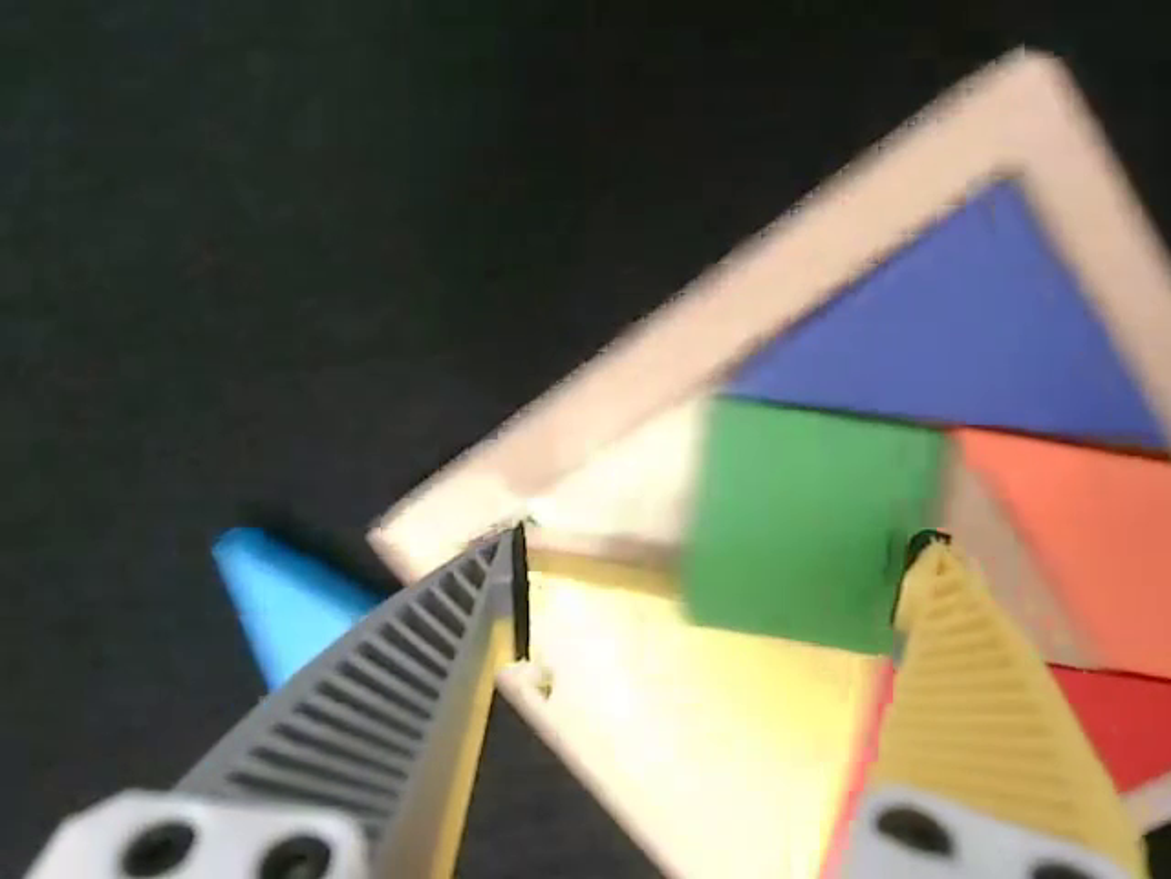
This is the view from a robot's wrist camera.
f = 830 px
What width must the gripper clear to close on the green square?

1.3 inches

What is the distance between the camera and the green square?

5.2 inches

